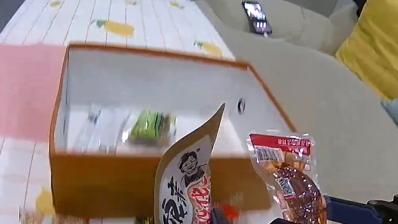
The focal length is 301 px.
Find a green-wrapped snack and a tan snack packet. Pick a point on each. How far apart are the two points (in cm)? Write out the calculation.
Green-wrapped snack: at (149, 127), depth: about 41.1 cm
Tan snack packet: at (187, 193), depth: about 13.8 cm
Offset across the image: about 7.4 cm
Depth offset = 41.1 - 13.8 = 27.3 cm
Straight-line distance = sqrt(offset across the image^2 + depth offset^2) = sqrt(7.4^2 + 27.3^2) = 28.3 cm
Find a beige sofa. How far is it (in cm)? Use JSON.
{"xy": [332, 101], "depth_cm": 74.4}
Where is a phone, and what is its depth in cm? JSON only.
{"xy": [257, 17], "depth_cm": 99.5}
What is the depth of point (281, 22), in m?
1.04
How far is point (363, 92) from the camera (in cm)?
86.7
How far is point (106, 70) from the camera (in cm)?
42.3
